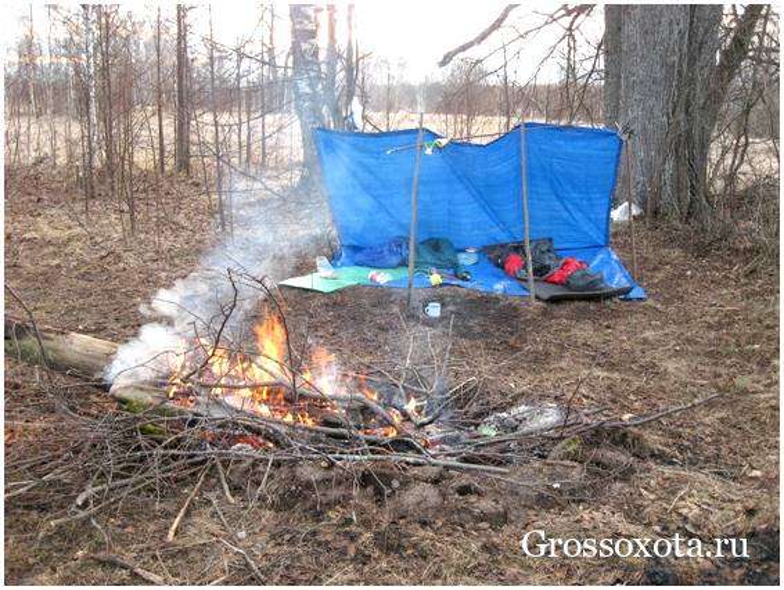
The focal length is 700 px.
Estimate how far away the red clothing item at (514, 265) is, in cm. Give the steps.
Edge pixels: (514, 253), (514, 277)
Physical size ≈ 26.0 cm
Apparent size = 277 − 253 = 24 px
Distance from the camera = focal length × physical size / apparent size = 700 × 26.0 / 24 = 758.3 cm
